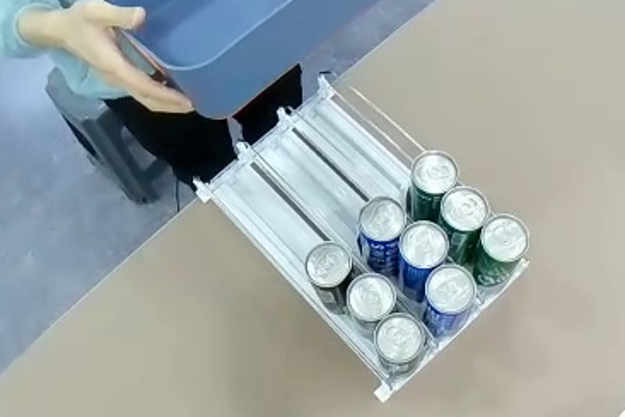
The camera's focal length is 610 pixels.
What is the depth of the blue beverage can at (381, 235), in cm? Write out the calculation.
Real size ≈ 4.3 cm
Edges: (358, 232), (399, 238)
Size in pixels = √((399 - 358)² + (238 - 232)²) = 41 px
Distance from the camera = focal length × real size / size in pixels = 610 × 4.3 / 41 = 64.0 cm
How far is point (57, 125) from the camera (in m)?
2.05
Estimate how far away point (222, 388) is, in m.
0.76
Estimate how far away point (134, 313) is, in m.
0.82
